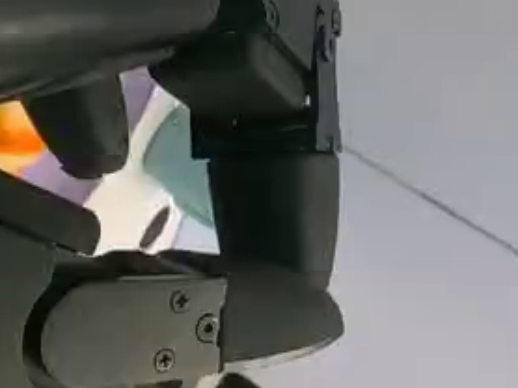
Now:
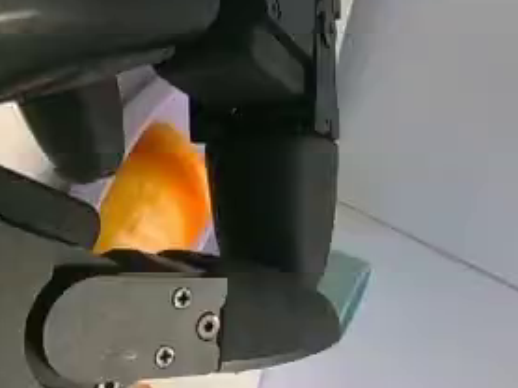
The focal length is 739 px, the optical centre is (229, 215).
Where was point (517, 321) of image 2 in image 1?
[417, 215]
